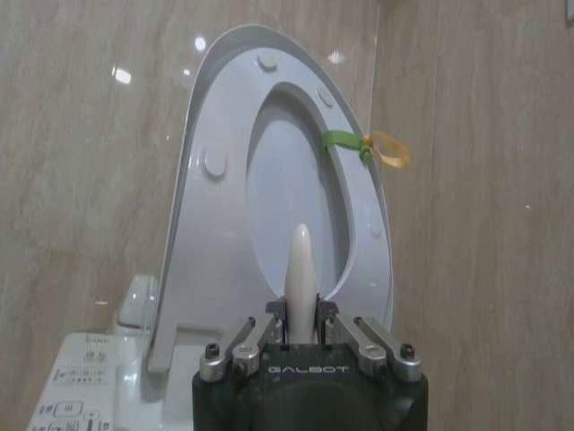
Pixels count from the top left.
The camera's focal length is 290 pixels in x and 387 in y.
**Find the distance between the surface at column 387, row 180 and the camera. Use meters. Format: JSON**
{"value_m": 0.976}

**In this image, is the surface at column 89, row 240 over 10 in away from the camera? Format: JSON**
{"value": true}

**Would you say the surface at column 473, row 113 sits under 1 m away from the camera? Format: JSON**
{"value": true}

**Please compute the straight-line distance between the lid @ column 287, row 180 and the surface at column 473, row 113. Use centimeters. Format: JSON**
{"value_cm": 56.2}

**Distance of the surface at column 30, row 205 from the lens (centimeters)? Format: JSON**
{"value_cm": 51.7}

